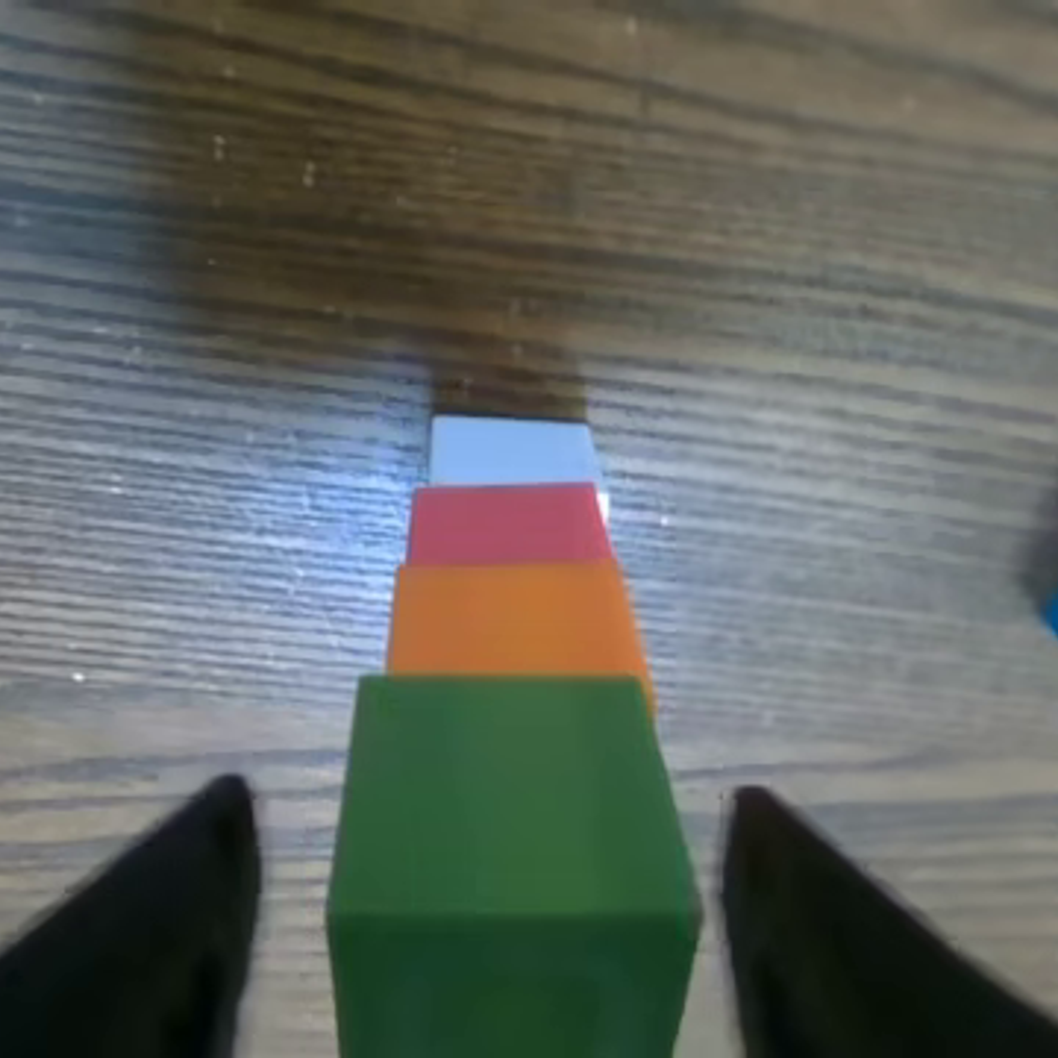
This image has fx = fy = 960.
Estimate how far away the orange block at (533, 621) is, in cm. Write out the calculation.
True span: about 2.6 cm
Edge pixels: (396, 605), (635, 633)
Apparent span = sqrt((635 - 396)^2 + (633 - 605)^2) = 241 px
Depth = focal length * true span / apparent span = 960 * 2.6 / 241 = 10.4 cm
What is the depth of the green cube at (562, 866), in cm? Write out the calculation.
True span: about 2.5 cm
Edge pixels: (336, 866), (689, 866)
Apparent span = 689 - 336 = 353 px
Depth = focal length * true span / apparent span = 960 * 2.5 / 353 = 6.8 cm
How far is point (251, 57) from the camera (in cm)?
13.2
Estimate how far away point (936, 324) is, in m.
0.153
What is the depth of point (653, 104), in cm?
13.6
